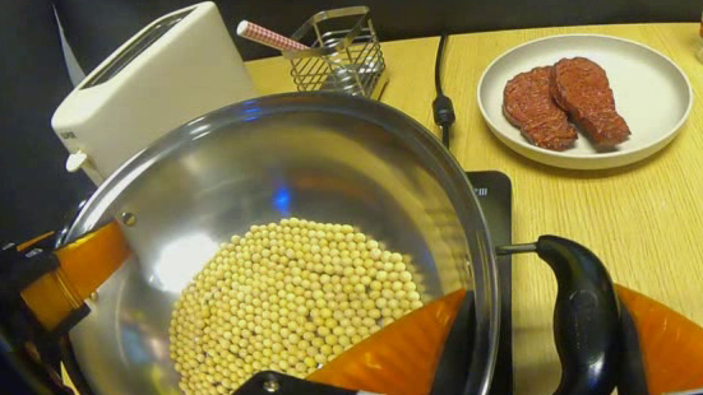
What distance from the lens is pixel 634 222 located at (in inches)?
9.59

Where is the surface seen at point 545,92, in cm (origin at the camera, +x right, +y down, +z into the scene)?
(17.5, -10.9, 33.1)

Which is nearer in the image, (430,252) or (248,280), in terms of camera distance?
(430,252)

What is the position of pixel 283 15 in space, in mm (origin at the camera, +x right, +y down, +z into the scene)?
(-126, -295, 569)

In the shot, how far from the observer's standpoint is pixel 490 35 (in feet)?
1.57

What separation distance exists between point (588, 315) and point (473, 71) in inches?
15.47

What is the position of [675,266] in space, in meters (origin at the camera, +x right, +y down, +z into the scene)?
(0.206, 0.065, 0.207)

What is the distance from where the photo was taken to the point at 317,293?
226 millimetres

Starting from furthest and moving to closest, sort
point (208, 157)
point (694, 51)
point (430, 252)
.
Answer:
point (694, 51), point (208, 157), point (430, 252)

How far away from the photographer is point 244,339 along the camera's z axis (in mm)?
220

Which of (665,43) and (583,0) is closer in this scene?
(665,43)

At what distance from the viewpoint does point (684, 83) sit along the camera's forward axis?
0.875 feet

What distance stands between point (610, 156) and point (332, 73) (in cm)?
29.7

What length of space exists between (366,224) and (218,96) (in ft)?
0.89

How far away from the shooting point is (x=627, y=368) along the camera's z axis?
0.08 m

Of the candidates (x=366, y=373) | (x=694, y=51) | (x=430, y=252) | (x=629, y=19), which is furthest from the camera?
(x=629, y=19)

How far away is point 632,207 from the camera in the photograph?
0.25m

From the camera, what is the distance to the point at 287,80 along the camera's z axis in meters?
0.54

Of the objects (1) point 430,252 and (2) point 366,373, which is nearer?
(2) point 366,373

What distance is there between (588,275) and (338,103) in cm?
16.3

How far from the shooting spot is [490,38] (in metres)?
0.47

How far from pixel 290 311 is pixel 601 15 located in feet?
1.74

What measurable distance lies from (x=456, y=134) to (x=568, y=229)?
0.506ft
